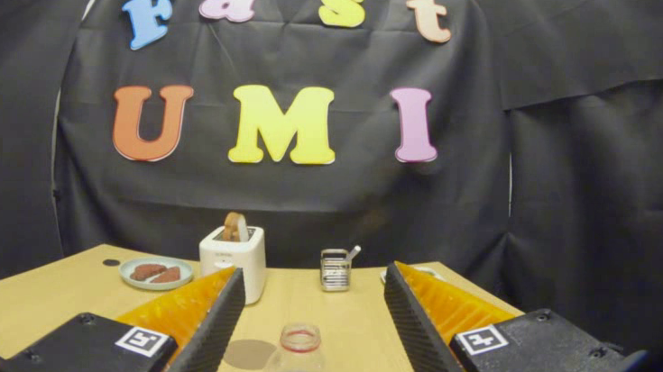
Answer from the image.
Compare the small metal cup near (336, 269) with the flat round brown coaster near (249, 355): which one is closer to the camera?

The flat round brown coaster.

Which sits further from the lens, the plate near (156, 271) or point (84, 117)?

Point (84, 117).

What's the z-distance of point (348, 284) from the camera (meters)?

0.69 m.

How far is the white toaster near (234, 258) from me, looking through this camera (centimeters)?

55 cm.

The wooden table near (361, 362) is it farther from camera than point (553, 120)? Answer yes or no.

No.

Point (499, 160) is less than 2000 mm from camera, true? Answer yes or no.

Yes.

